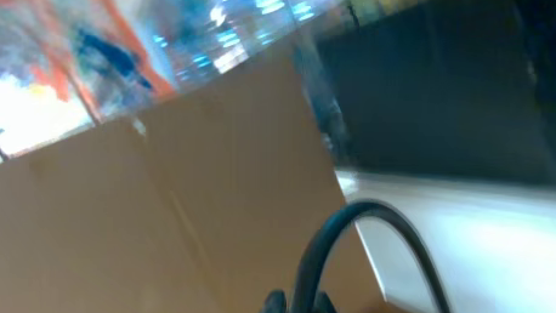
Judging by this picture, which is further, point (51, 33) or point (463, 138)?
point (51, 33)

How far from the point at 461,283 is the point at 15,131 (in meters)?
2.217

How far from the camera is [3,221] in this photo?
2.389 feet

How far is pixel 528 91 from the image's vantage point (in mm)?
610

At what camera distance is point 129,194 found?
0.815m

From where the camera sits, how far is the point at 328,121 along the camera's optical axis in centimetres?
113.6

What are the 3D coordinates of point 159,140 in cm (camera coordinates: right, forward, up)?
(-24.6, 83.8, 3.4)

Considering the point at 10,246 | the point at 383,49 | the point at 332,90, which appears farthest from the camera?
the point at 332,90

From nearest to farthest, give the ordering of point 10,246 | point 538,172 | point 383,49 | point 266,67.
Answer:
point 538,172 → point 10,246 → point 383,49 → point 266,67

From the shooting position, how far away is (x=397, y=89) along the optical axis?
85.6 centimetres

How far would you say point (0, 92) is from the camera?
6.814ft

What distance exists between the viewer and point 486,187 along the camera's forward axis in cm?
71.6

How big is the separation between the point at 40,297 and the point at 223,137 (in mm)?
475

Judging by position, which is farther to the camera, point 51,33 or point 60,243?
point 51,33

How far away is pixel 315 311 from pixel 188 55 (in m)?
1.794

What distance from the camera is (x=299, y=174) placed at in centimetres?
98.0

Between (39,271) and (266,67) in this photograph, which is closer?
(39,271)

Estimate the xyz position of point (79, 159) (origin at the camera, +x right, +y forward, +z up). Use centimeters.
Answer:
(-38.2, 77.6, -0.6)

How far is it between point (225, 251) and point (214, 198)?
0.419ft

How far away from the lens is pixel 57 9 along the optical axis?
2.157 metres

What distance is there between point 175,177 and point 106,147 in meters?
0.148

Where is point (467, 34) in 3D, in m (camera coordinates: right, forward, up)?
(0.326, 0.665, 0.209)

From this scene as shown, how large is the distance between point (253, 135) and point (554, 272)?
64.3cm
